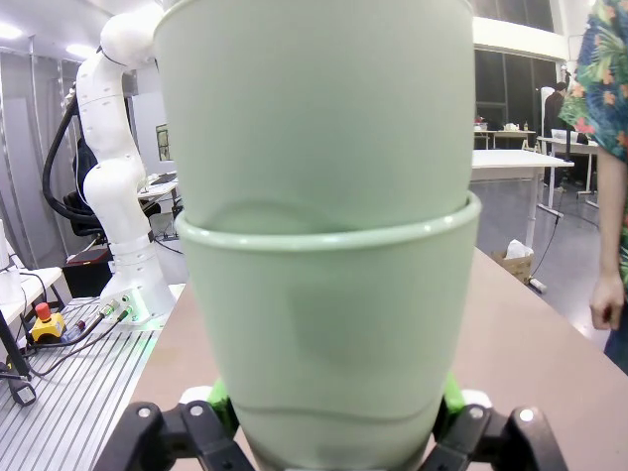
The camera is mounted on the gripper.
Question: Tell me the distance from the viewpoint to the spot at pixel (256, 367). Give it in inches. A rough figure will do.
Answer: 3 inches

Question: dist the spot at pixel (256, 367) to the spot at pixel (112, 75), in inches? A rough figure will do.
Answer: 32 inches

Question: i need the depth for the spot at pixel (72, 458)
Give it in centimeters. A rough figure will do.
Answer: 40 centimeters

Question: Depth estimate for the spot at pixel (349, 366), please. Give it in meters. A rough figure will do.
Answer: 0.07 meters

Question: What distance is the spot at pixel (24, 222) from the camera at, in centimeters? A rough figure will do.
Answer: 293 centimeters

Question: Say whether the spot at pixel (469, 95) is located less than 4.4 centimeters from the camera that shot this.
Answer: no

